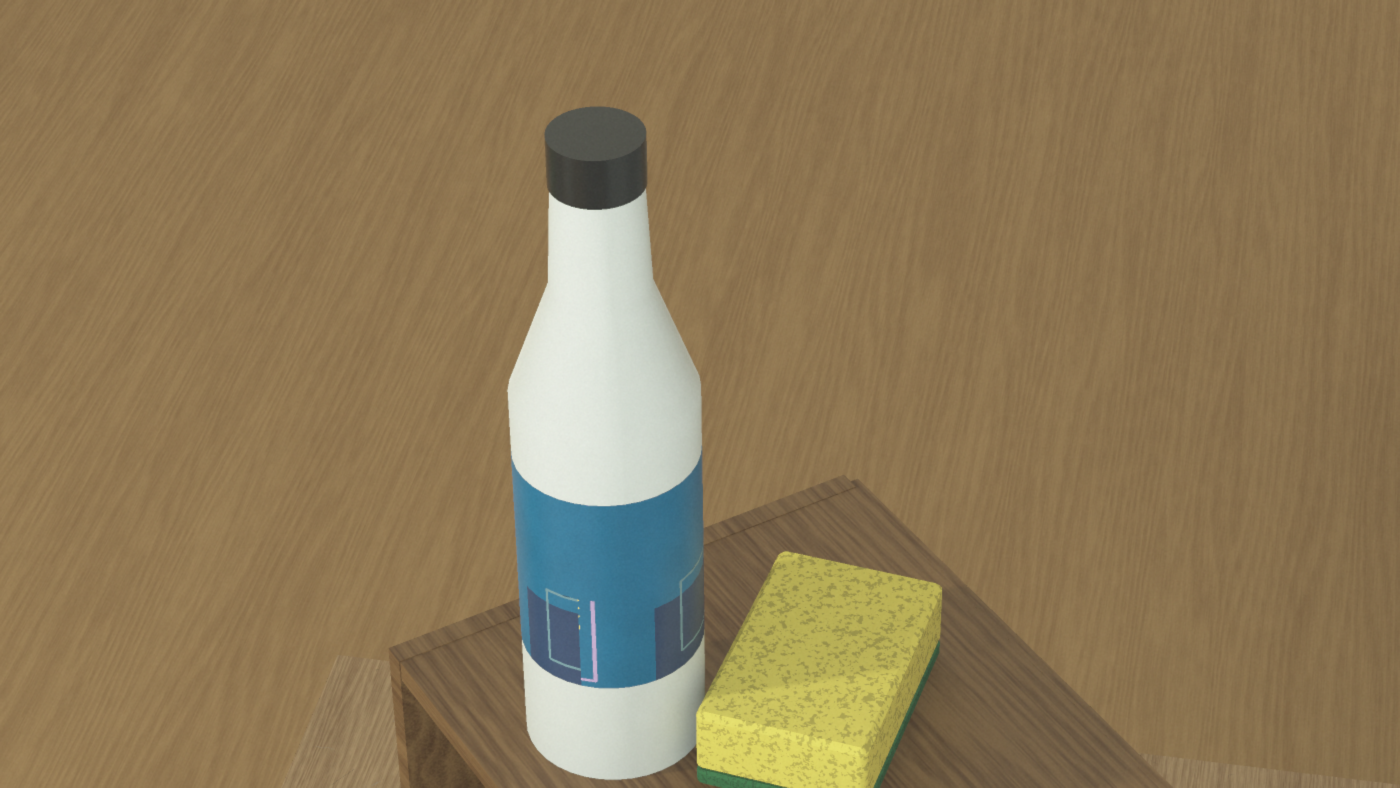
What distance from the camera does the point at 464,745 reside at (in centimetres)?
109.9

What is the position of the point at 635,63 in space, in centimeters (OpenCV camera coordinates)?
(-8.0, -41.2, 412.4)

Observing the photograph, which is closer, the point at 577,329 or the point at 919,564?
the point at 577,329

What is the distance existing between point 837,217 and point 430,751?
2712mm

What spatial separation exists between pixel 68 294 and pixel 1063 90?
4.043ft

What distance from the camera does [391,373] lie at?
142.05 inches

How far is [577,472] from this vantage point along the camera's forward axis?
1.009 meters

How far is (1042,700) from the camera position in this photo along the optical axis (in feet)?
3.652

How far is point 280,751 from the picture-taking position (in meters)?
3.128

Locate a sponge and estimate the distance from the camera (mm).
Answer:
(819, 678), 1077 mm

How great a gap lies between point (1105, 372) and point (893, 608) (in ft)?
8.269

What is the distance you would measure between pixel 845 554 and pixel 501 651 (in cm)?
13.0

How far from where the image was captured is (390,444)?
3.507m

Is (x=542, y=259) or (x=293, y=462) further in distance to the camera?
(x=542, y=259)

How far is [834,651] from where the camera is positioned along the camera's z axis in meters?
1.088

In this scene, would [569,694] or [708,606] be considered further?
[708,606]

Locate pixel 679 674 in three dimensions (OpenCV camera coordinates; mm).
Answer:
(-7, 91, 1070)

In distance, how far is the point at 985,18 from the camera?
165.46 inches
